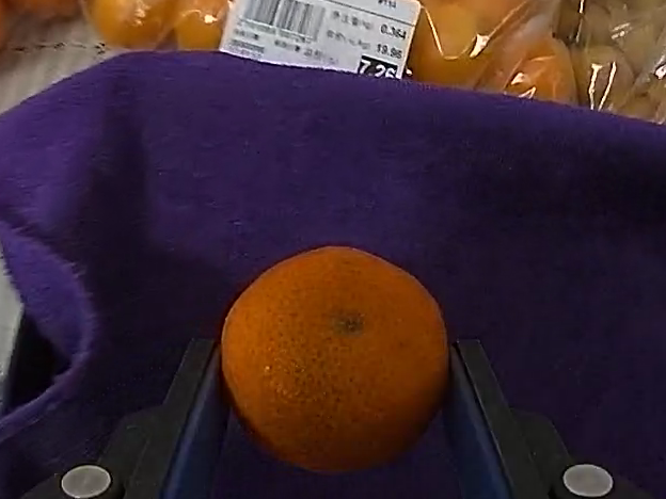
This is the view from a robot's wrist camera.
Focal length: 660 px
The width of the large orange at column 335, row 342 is 3.8 cm.
